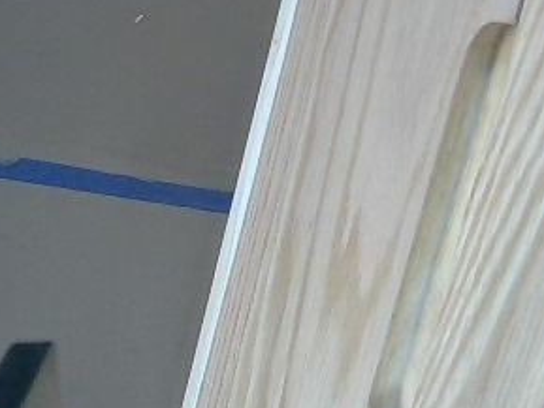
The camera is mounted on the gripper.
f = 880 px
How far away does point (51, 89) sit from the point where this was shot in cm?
Approximately 35 cm.
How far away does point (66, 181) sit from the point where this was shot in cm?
Approximately 36 cm.
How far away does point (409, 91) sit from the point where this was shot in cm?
Approximately 27 cm.
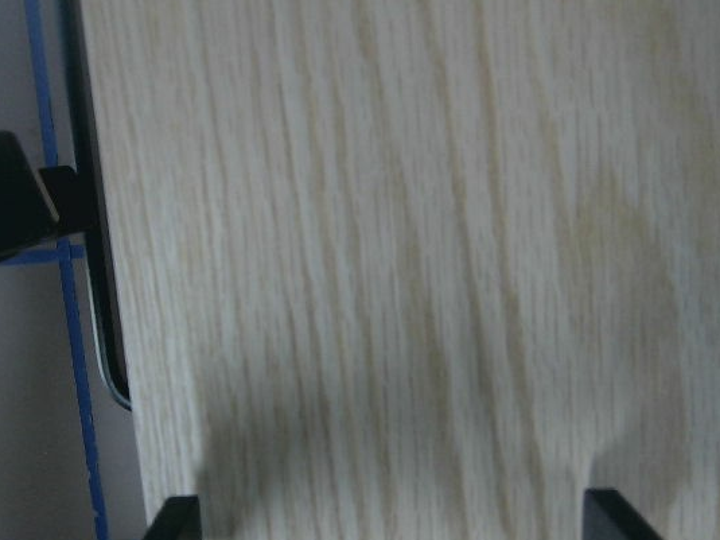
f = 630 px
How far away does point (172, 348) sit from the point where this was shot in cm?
Approximately 16 cm.
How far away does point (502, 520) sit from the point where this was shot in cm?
Approximately 16 cm.
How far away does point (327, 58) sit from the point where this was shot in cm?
Approximately 15 cm.
